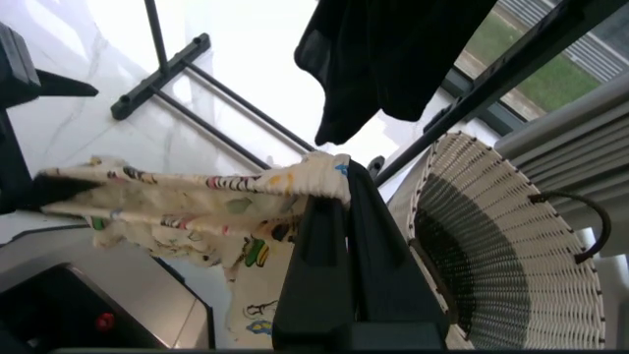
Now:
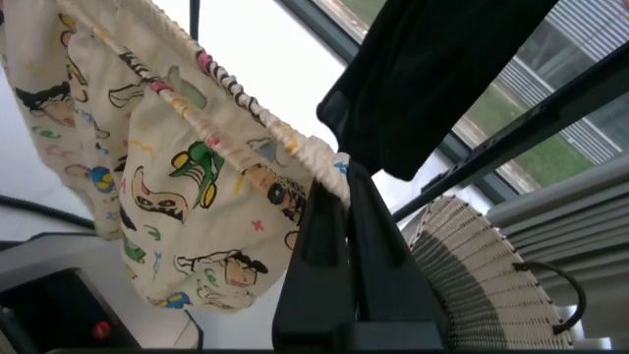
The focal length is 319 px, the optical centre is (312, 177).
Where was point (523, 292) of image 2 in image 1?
[541, 224]
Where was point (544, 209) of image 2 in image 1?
[556, 134]
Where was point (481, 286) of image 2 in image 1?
[495, 223]
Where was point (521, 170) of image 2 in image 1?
[523, 98]
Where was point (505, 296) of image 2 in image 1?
[522, 230]
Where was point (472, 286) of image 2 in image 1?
[485, 224]
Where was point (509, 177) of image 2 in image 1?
[513, 106]
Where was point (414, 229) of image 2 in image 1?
[419, 174]
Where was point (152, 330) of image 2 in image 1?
[159, 314]
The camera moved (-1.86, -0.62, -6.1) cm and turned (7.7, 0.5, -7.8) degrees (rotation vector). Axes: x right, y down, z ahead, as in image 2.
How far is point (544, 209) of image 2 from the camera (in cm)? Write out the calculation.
Same point in image 1: (556, 134)
Lens distortion: small
Without the rotation = (556, 134) rotated by (-7.7, -0.5, 7.8) degrees = (552, 210)
Parallax in x = 552 - 544 = 8 px, too small to triangulate
Estimated depth ≈ 112.2 cm
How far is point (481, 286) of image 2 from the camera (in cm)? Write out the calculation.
Same point in image 1: (495, 223)
Lens distortion: small
Without the rotation = (495, 223) rotated by (-7.7, -0.5, 7.8) degrees = (486, 293)
Parallax in y = 293 - 286 = 7 px, too small to triangulate
Estimated depth ≈ 90.3 cm
